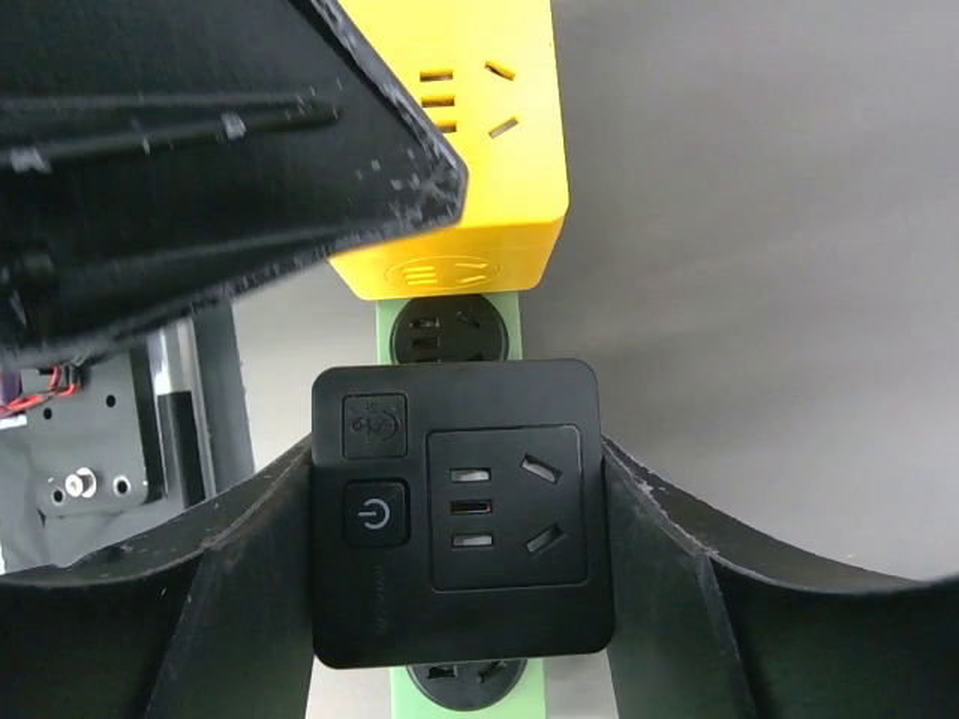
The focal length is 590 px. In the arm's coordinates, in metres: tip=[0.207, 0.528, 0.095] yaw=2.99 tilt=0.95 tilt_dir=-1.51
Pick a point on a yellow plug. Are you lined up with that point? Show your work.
Yellow plug: pixel (477, 60)
Going straight down, the gripper lands at: (464, 444)
Error right in the picture ≈ 0.009 m
Error up in the picture ≈ 0.087 m
Picture right, in the arm's axes = (cos(yaw), sin(yaw)) = (cos(2.99), sin(2.99)) = (-0.989, 0.151)
Picture up, in the arm's axes = (-sin(yaw), cos(yaw)) = (-0.151, -0.989)
Move = error right × picture right + error up × picture up = 0.009 × (-0.989, 0.151) + 0.087 × (-0.151, -0.989) = (-0.022, -0.085) m
New position = tip + move = (0.207, 0.528) + (-0.022, -0.085) = (0.185, 0.443) m
Length of the move = √((-0.022)² + (-0.085)²) = 0.088 m
Lined up (within 0.02 m)? 0.088 ≥ 0.02, so no
